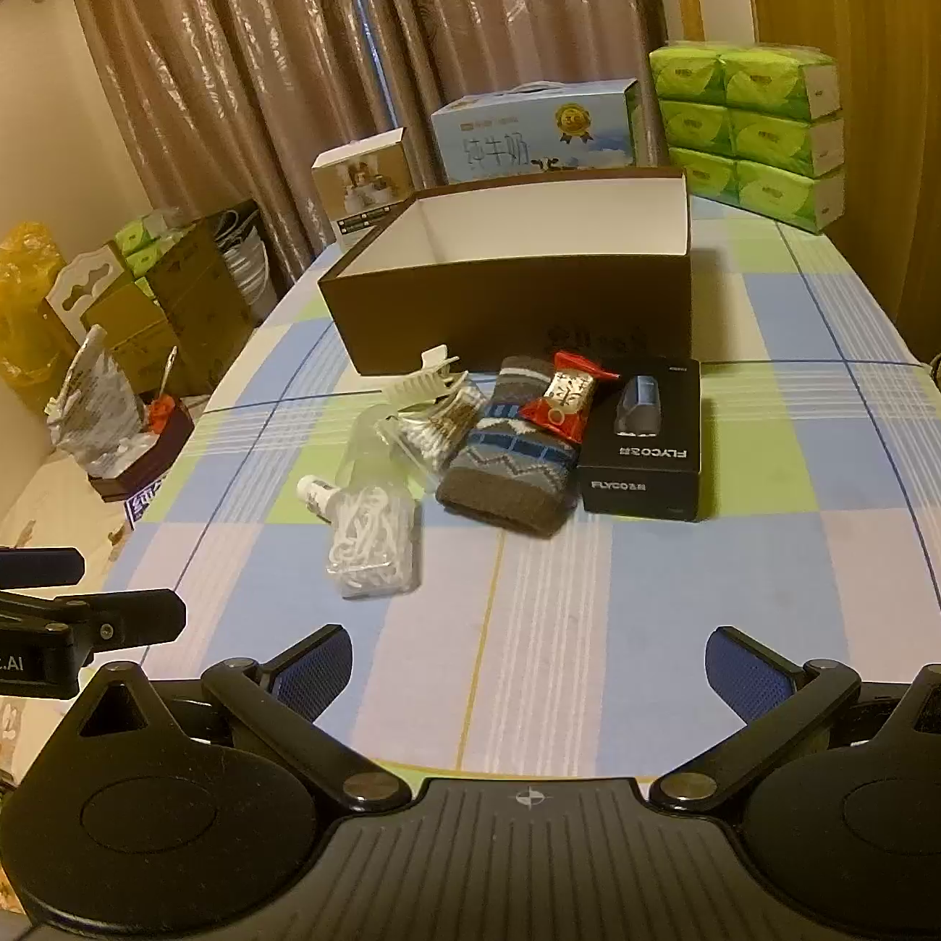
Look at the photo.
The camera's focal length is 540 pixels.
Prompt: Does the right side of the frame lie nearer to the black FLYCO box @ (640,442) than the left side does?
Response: Yes.

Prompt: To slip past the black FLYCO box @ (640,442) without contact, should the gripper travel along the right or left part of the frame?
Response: Left.

